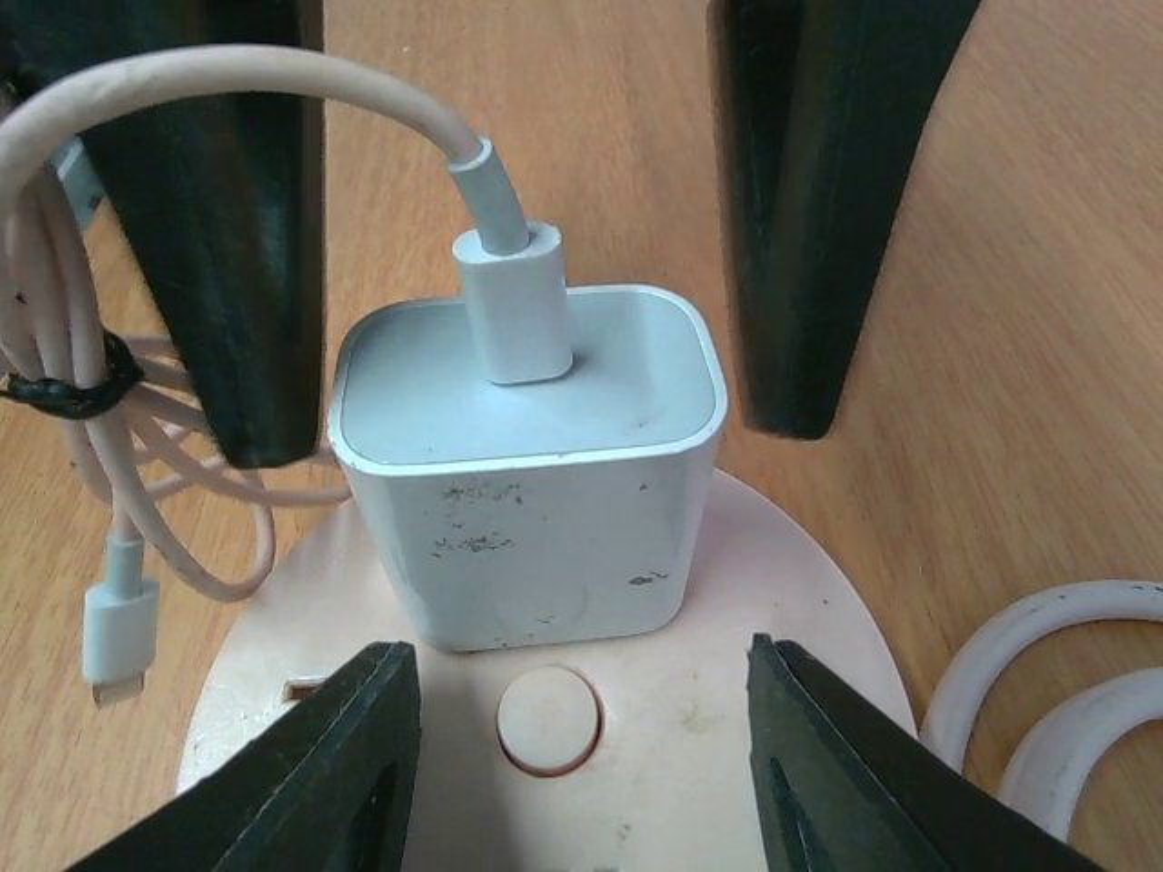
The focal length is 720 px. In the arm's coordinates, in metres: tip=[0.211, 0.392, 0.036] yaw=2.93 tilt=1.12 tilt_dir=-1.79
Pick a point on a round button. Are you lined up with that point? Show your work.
Round button: pixel (547, 716)
Going straight down, the gripper lands at: (580, 696)
Gap right in the image: about -0.004 m
Gap up in the image: about -0.003 m
Image right, in the arm's axes = (cos(yaw), sin(yaw)) = (cos(2.93), sin(2.93)) = (-0.978, 0.210)
Image up, in the arm's axes = (-sin(yaw), cos(yaw)) = (-0.210, -0.978)
Move = gap right * image right + gap up * image up = -0.004 * (-0.978, 0.210) + (-0.003) * (-0.210, -0.978) = (0.005, 0.002) m
Target = tip + move = (0.211, 0.392) + (0.005, 0.002) = (0.216, 0.394) m
Length of the move = sqrt(0.005^2 + 0.002^2) = 0.005 m
Lined up (within 0.02 m)? 0.005 < 0.02, so yes
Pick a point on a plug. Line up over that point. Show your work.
Plug: pixel (119, 644)
Going straight down, the gripper lands at: (580, 696)
Gap right in the image: about -0.063 m
Gap up in the image: about 0.003 m
Image right, in the arm's axes = (cos(yaw), sin(yaw)) = (cos(2.93), sin(2.93)) = (-0.978, 0.210)
Image up, in the arm's axes = (-sin(yaw), cos(yaw)) = (-0.210, -0.978)
Move = gap right * image right + gap up * image up = -0.063 * (-0.978, 0.210) + 0.003 * (-0.210, -0.978) = (0.061, -0.016) m
Target = tip + move = (0.211, 0.392) + (0.061, -0.016) = (0.272, 0.376) m
Length of the move = sqrt(0.061^2 + (-0.016)^2) = 0.063 m
Lined up before the move (within 0.02 m)? 0.063 >= 0.02, so no
